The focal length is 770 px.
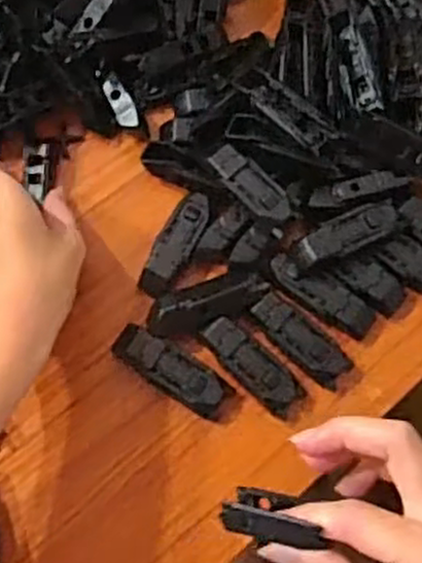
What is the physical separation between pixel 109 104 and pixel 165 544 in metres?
0.244

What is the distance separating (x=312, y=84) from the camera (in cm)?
44.3

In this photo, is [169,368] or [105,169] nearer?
[169,368]

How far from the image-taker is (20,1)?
455 millimetres

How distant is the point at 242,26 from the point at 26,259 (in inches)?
9.30

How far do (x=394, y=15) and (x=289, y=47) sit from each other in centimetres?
9.0

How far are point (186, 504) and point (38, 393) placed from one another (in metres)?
0.096

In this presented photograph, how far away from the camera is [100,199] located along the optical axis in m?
0.459

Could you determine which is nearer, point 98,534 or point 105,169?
point 98,534

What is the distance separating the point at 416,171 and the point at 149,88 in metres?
0.171

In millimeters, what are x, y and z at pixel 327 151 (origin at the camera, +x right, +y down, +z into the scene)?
(68, -76, 438)

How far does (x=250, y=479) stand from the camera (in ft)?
1.362

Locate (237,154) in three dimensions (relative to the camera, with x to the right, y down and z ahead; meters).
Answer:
(0.015, -0.072, 0.427)

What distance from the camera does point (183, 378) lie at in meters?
0.415

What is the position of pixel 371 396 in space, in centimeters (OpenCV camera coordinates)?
(8.6, 6.0, 42.7)

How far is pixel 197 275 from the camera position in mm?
446

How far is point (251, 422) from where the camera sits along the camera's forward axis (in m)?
0.422

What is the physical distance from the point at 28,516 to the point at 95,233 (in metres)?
0.150

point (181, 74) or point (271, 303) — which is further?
point (181, 74)

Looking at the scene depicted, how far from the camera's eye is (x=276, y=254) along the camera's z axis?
434 millimetres

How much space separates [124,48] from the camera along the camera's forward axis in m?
0.473
